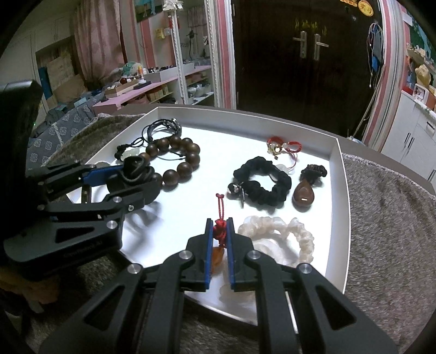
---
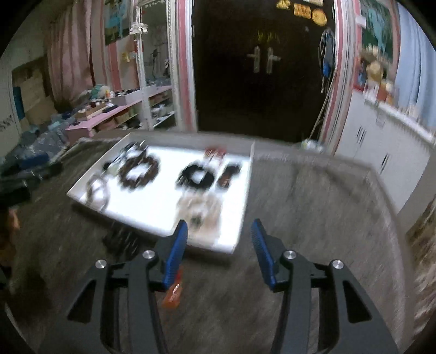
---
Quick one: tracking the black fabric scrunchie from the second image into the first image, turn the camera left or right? Right.
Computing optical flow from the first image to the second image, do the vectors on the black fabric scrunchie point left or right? Left.
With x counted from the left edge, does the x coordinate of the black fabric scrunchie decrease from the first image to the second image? Yes.
